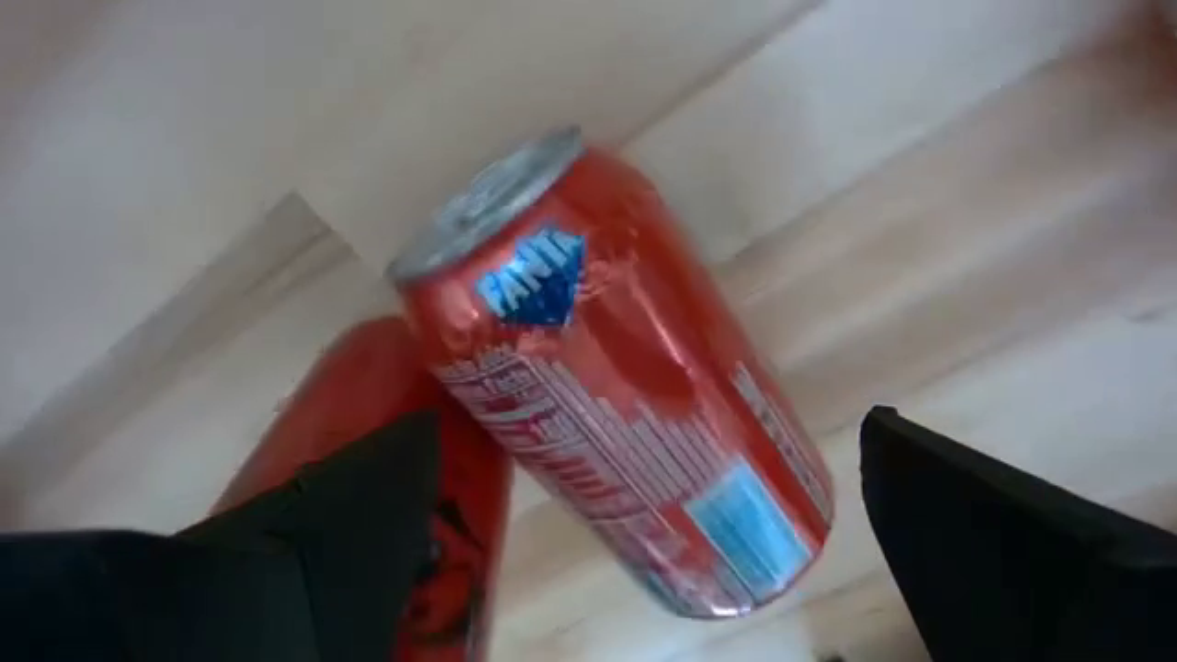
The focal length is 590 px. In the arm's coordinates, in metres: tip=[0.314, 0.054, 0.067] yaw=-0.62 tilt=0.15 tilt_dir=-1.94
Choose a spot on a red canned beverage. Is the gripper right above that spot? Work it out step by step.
Red canned beverage: pixel (591, 352)
Where the gripper would land: (652, 433)
Error right in the picture ≈ -0.011 m
Error up in the picture ≈ 0.018 m
Picture right, in the arm's axes = (cos(yaw), sin(yaw)) = (cos(-0.62), sin(-0.62)) = (0.814, -0.581)
Picture up, in the arm's axes = (-sin(yaw), cos(yaw)) = (0.581, 0.814)
Move = error right * picture right + error up * picture up = -0.011 * (0.814, -0.581) + 0.018 * (0.581, 0.814) = (0.002, 0.021) m
Target = tip + move = (0.314, 0.054) + (0.002, 0.021) = (0.316, 0.075) m
Distance to move = sqrt(0.002^2 + 0.021^2) = 0.021 m
Lined up (within 0.02 m)? 0.021 >= 0.02, so no
